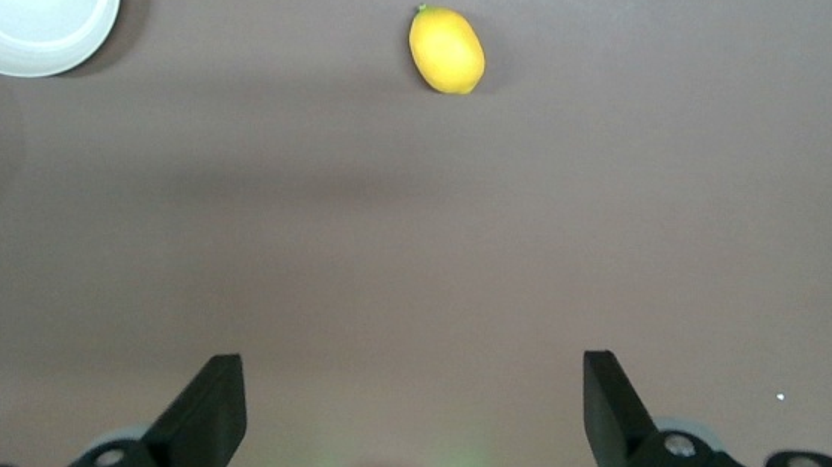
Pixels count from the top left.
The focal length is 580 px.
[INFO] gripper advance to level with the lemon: 14.1 inches.
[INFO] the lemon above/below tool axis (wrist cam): 4.4 inches up.
